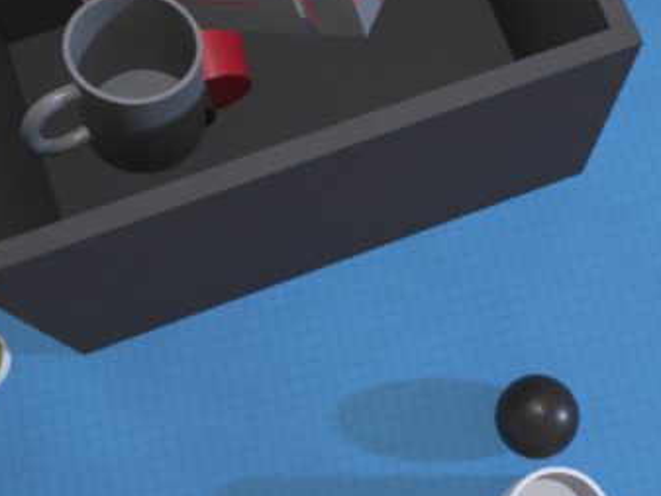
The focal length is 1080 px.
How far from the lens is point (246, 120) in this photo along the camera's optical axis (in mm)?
809

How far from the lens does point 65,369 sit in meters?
0.774

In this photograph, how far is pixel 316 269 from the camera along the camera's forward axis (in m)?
0.777

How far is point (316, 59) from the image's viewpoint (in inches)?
32.21

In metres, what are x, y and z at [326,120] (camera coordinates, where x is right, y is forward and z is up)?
(-0.003, 0.805, 0.095)

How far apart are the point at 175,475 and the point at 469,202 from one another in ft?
0.902

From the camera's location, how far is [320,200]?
636mm

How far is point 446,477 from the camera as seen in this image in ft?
2.409

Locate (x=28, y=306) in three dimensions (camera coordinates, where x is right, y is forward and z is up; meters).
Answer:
(-0.170, 0.635, -0.033)

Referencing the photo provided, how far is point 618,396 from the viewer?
2.425ft

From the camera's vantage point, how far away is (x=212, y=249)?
65.3 centimetres

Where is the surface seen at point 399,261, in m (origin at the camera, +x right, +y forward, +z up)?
(0.049, 0.776, -0.010)

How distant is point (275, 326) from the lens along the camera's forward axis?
0.770m
